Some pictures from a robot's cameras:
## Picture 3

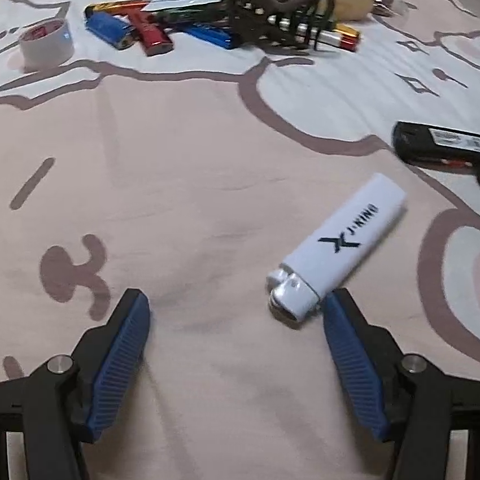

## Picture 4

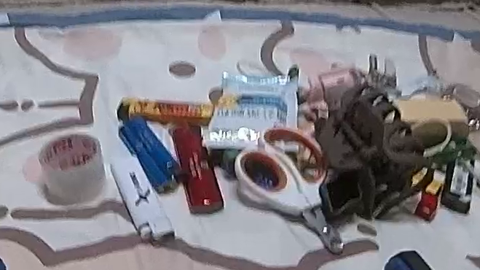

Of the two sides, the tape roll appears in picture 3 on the left.
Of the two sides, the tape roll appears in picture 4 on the left.
